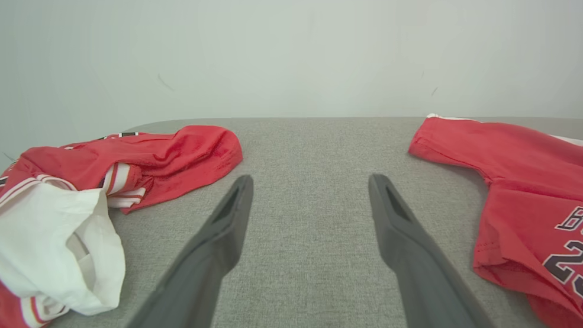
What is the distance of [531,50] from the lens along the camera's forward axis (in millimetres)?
560

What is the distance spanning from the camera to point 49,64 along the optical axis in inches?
25.15

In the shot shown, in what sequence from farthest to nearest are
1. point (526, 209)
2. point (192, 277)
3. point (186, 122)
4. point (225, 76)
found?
point (225, 76), point (186, 122), point (526, 209), point (192, 277)

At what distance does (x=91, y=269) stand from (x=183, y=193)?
0.375 feet

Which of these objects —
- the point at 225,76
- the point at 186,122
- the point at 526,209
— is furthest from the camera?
the point at 225,76

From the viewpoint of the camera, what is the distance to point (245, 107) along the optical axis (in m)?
0.659

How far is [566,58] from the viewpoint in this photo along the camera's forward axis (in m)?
0.561

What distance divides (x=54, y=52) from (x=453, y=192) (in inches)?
31.58

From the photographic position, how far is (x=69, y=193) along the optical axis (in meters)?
0.250

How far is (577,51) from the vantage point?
21.77 inches

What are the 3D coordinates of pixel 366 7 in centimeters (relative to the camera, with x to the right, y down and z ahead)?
(14.7, -30.4, 55.1)

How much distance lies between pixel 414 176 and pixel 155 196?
27.2 cm

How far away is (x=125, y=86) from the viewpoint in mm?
653

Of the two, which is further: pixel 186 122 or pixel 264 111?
pixel 264 111

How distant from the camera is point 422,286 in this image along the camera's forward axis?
0.214 feet

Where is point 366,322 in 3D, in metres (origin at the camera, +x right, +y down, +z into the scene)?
(0.051, 0.106, 0.183)

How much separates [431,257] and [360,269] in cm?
15.6

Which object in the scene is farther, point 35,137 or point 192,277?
point 35,137

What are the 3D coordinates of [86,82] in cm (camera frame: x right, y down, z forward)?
(-45.5, -18.2, 65.2)

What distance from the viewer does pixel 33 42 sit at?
61.9cm

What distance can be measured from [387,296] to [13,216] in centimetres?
29.3

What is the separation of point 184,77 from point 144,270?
1.652 ft

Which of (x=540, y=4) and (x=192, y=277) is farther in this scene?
(x=540, y=4)
